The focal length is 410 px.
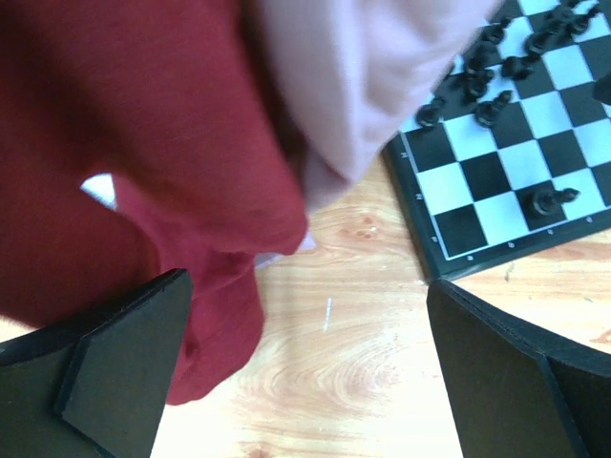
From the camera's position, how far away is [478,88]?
0.30 meters

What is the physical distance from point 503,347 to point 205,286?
0.17 metres

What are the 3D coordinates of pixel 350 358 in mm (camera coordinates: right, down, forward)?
(31, 89, 283)

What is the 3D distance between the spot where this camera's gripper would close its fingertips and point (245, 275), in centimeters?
11.2

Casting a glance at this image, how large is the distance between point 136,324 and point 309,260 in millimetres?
194

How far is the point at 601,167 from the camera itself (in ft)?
0.99

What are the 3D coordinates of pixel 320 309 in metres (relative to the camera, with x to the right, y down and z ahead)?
(0.010, 0.056, 0.288)

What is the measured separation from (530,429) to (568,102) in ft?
1.01

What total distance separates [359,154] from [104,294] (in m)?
0.09

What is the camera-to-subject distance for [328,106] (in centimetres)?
10.5

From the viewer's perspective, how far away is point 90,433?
0.08 m

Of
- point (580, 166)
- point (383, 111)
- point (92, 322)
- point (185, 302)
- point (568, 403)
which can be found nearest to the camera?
point (568, 403)

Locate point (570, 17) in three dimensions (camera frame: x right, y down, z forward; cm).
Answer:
(20.5, -16.3, 31.4)

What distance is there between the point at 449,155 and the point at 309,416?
20.7 cm

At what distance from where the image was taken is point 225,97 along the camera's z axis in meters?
0.09

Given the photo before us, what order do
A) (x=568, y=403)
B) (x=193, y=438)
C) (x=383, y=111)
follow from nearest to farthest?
1. (x=568, y=403)
2. (x=383, y=111)
3. (x=193, y=438)

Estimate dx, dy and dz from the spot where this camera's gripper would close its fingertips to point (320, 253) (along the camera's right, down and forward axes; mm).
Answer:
(10, -3, 146)

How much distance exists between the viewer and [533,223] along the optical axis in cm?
29.0

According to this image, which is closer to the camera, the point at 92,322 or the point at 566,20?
the point at 92,322

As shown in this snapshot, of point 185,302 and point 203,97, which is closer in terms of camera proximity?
point 203,97

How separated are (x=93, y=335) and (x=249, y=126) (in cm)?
5.8

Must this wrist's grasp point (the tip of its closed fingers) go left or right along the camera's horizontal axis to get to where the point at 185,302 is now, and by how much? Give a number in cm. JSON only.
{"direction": "left", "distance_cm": 4.3}

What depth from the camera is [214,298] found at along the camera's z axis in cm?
24.8

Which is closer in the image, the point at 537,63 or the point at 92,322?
the point at 92,322

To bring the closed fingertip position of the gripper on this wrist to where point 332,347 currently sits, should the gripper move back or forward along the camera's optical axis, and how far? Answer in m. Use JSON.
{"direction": "forward", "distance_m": 0.135}

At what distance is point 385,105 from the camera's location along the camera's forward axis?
0.12 metres

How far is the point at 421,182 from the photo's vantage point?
0.955 feet
